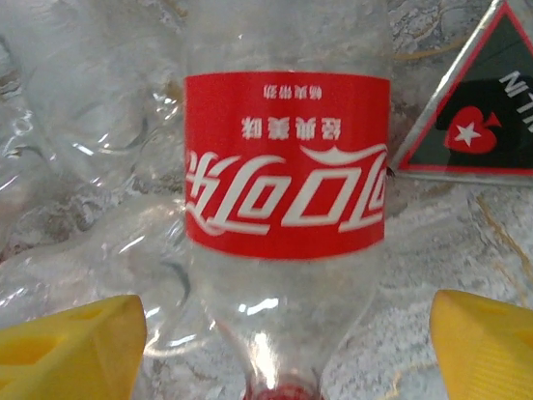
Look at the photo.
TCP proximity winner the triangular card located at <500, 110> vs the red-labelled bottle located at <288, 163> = The red-labelled bottle
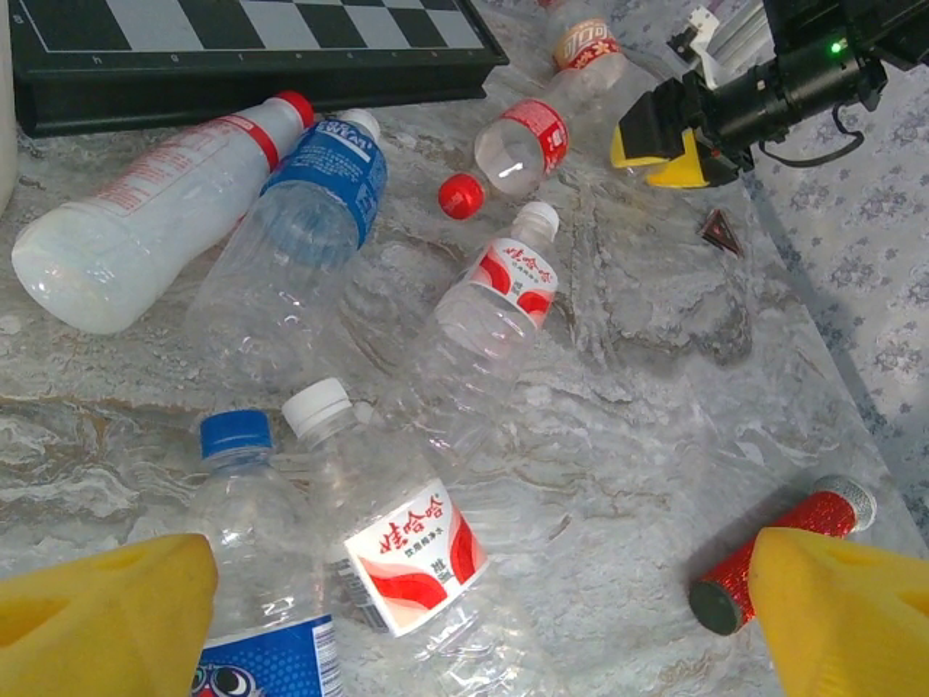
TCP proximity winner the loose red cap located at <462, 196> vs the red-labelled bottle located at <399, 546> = The red-labelled bottle
